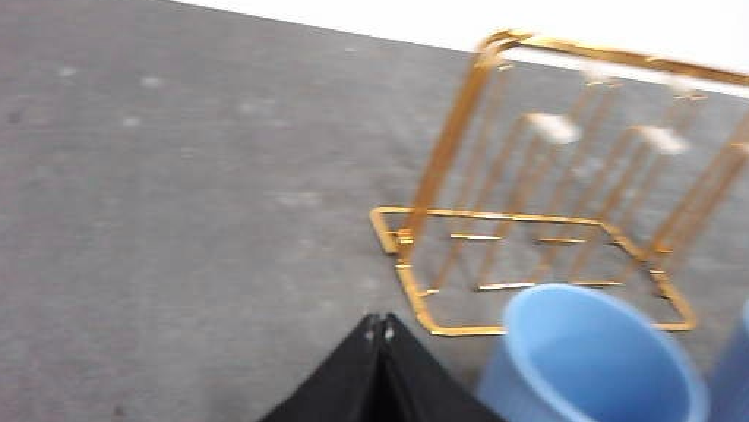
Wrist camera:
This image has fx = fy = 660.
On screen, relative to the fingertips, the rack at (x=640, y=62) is higher.
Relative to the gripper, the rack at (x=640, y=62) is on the right.
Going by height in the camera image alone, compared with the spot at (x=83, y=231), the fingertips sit lower.
